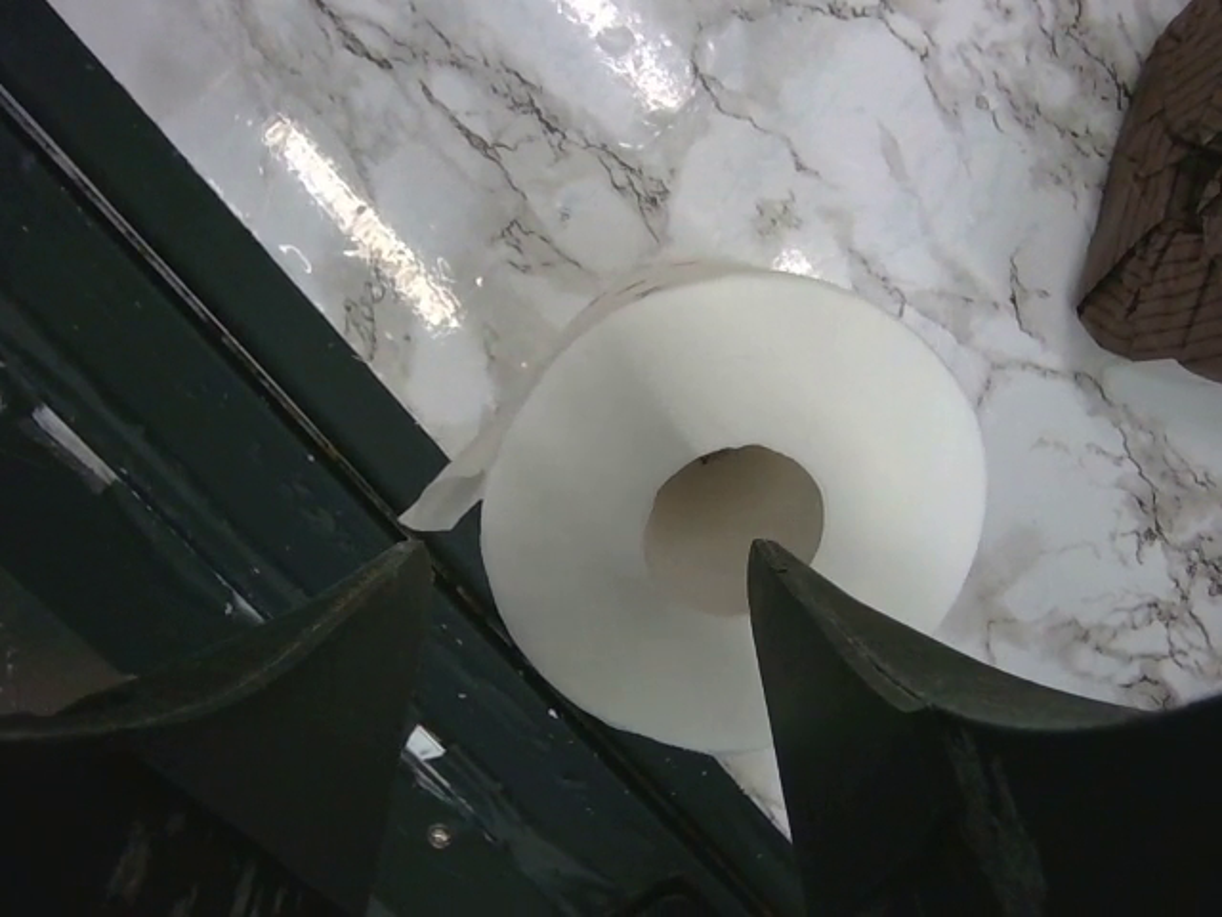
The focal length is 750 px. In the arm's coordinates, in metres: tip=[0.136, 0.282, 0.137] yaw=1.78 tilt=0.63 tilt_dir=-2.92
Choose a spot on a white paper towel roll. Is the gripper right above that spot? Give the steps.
White paper towel roll: pixel (718, 409)
Going straight down, the gripper lands at: (587, 545)
Offset right in the picture ≈ 0.027 m
Offset up in the picture ≈ 0.029 m
Picture right, in the arm's axes = (cos(yaw), sin(yaw)) = (cos(1.78), sin(1.78)) = (-0.208, 0.978)
Picture up, in the arm's axes = (-sin(yaw), cos(yaw)) = (-0.978, -0.208)
Move = offset right * picture right + offset up * picture up = 0.027 * (-0.208, 0.978) + 0.029 * (-0.978, -0.208) = (-0.034, 0.020) m
Goal = tip + move = (0.136, 0.282) + (-0.034, 0.020) = (0.102, 0.302) m
Distance to move = sqrt((-0.034)^2 + 0.020^2) = 0.039 m
Lined up (within 0.02 m)? 0.039 >= 0.02, so no
